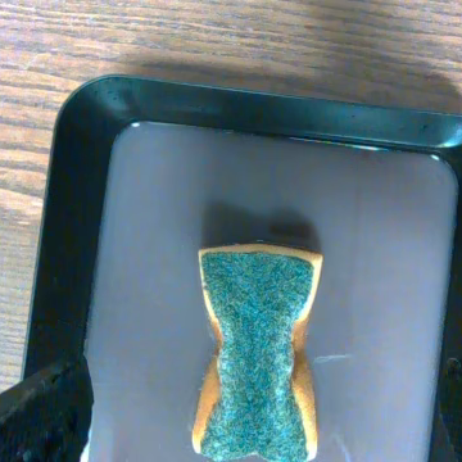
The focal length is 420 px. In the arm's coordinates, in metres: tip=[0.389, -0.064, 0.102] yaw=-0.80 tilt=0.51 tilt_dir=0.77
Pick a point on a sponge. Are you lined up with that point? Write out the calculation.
Sponge: pixel (256, 419)
Spot straight below the gripper: (265, 323)
Offset right in the image ≈ -0.003 m
Offset up in the image ≈ -0.039 m
Image right, in the arm's axes = (cos(yaw), sin(yaw)) = (cos(-0.80), sin(-0.80)) = (0.697, -0.717)
Image up, in the arm's axes = (-sin(yaw), cos(yaw)) = (0.717, 0.697)
Move = offset right × image right + offset up × image up = -0.003 × (0.697, -0.717) + (-0.039) × (0.717, 0.697) = (-0.030, -0.025) m
Target = tip + move = (0.389, -0.064) + (-0.030, -0.025) = (0.359, -0.089) m
Length of the move = √((-0.030)² + (-0.025)²) = 0.039 m
Lined up (within 0.02 m)? 0.039 ≥ 0.02, so no
